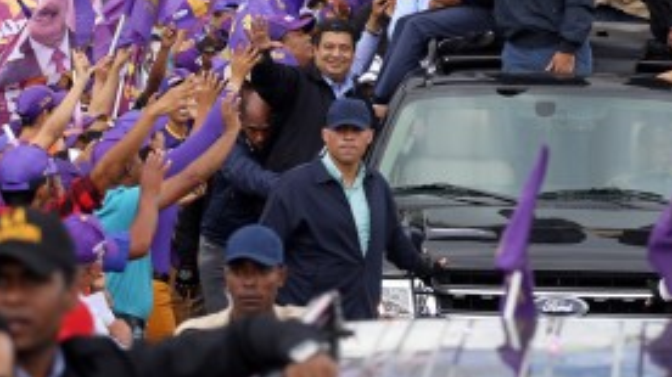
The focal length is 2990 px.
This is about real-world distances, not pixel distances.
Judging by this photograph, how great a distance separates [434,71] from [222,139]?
7.28 feet

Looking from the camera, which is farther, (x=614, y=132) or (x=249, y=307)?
(x=614, y=132)

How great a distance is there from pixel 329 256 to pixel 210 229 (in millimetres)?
2333

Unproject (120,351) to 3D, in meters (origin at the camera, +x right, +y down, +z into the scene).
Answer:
(-0.42, 0.32, 5.91)

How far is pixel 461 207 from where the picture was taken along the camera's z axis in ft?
40.8

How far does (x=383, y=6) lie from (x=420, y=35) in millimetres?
1986

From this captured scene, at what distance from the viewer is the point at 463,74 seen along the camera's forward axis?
13549mm

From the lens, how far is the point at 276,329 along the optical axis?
18.2 feet

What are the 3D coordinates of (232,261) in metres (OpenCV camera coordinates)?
(-0.31, 0.22, 8.88)

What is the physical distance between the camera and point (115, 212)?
11746 millimetres

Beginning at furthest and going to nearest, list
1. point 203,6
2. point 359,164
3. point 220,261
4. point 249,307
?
1. point 203,6
2. point 220,261
3. point 359,164
4. point 249,307

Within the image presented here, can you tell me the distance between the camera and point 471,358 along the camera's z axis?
5377mm

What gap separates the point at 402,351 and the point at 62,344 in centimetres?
76

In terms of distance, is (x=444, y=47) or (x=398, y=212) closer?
(x=398, y=212)

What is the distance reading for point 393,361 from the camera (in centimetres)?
541

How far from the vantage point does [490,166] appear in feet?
41.8

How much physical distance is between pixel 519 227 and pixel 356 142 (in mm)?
4907

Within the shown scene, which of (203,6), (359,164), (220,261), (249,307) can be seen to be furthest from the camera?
(203,6)

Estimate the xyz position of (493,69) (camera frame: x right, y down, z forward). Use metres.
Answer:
(0.76, -0.58, 14.40)

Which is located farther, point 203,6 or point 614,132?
point 203,6

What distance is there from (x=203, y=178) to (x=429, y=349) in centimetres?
643

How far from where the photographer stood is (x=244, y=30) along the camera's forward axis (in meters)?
14.4

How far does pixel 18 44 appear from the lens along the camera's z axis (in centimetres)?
1476
